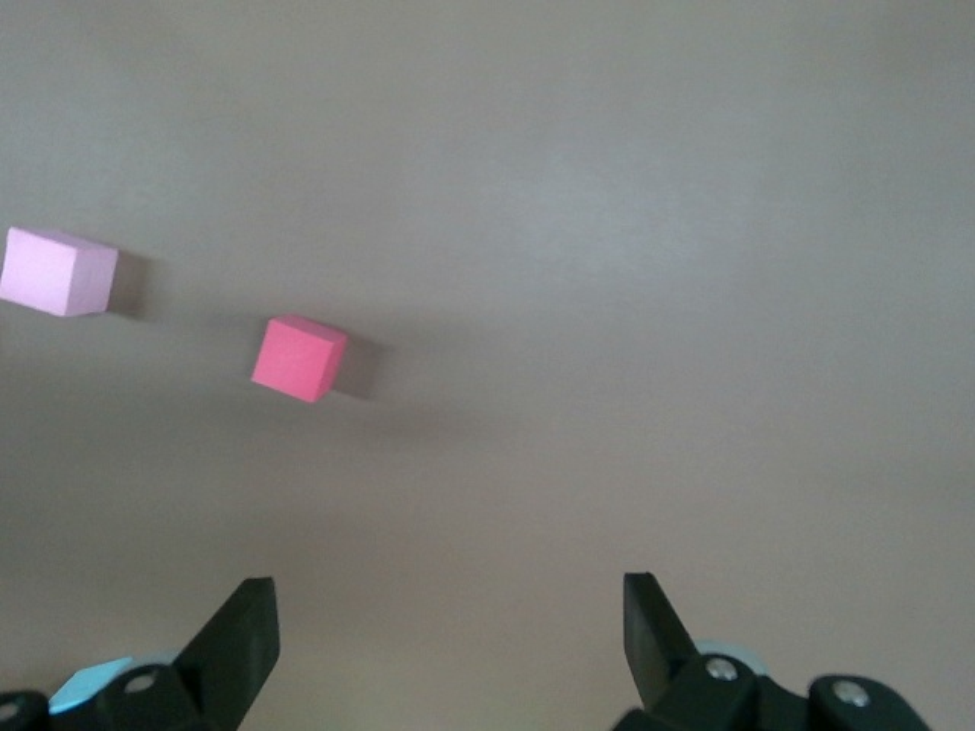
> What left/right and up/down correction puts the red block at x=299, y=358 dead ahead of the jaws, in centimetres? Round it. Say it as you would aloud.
left sixteen centimetres and up three centimetres
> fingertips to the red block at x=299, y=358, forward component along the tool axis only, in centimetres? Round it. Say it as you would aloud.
thirty-seven centimetres
